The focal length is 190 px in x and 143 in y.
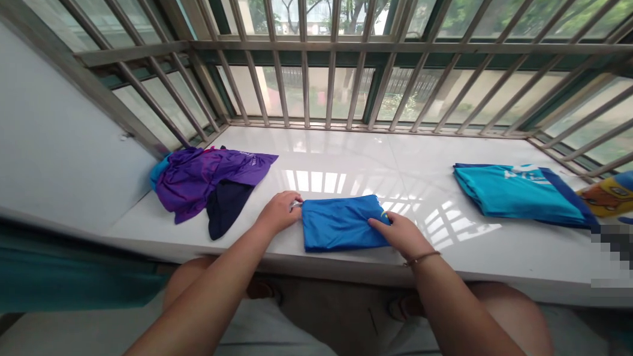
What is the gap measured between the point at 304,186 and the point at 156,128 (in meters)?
1.11

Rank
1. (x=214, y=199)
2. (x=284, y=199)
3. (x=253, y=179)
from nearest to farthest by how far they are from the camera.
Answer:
(x=284, y=199) < (x=214, y=199) < (x=253, y=179)

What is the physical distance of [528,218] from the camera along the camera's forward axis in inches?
21.54

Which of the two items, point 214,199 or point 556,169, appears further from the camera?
point 556,169

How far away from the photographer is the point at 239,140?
1014 millimetres

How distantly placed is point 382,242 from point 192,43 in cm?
96.6

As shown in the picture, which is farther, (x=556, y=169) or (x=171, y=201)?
(x=556, y=169)

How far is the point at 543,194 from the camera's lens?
51.7 cm

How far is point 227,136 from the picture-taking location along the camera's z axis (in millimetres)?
1001

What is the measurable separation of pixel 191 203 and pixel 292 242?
31.9 centimetres

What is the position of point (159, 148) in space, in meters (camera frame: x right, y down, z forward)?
(-0.497, -0.124, 0.577)

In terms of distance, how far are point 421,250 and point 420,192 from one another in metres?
0.93

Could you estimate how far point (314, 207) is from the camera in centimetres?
54.8

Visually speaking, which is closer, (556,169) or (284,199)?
(284,199)

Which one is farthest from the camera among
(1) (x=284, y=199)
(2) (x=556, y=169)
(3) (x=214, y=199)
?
(2) (x=556, y=169)

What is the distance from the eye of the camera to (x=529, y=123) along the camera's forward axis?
780 mm

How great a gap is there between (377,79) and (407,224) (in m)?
0.69

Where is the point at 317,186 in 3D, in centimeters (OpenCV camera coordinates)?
(0.9, 8.8, 152.7)

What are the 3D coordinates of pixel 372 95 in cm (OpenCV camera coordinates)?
(23.9, -46.1, 72.6)

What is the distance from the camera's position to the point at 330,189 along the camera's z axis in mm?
1497

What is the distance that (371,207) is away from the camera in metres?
0.51

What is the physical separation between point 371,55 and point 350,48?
0.342 ft

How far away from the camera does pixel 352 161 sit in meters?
1.14
